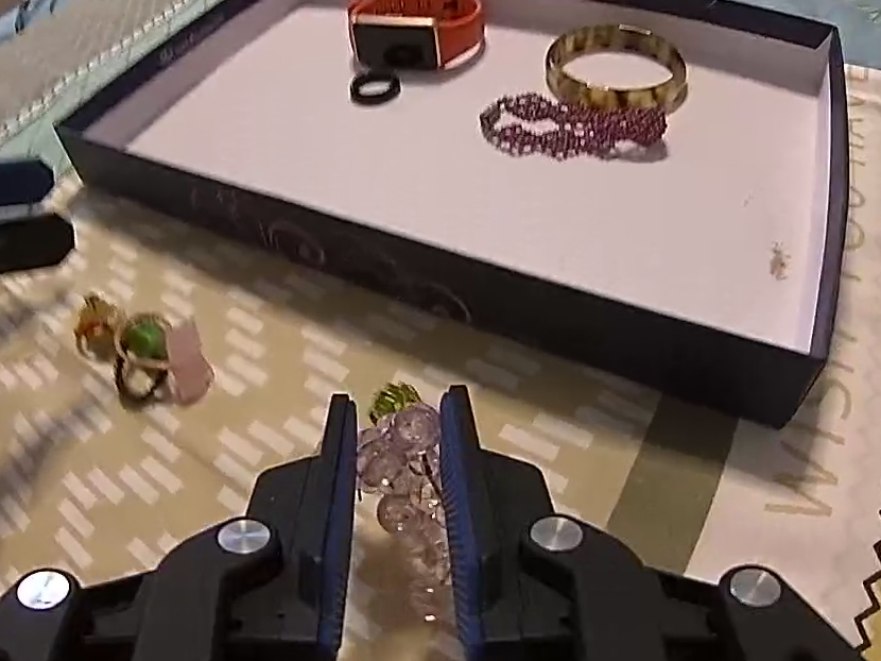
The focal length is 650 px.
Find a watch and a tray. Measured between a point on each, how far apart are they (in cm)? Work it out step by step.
Watch: pixel (421, 23), depth ≈ 27.4 cm
Tray: pixel (687, 272), depth ≈ 18.8 cm
Gap across the image ≈ 13.2 cm
Depth gap = 27.4 − 18.8 = 8.6 cm
Distance = √(gap across the image² + depth gap²) = √(13.2² + 8.6²) = 15.8 cm
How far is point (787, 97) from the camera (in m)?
0.24
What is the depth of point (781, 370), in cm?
13.2
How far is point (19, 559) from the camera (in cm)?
15.2
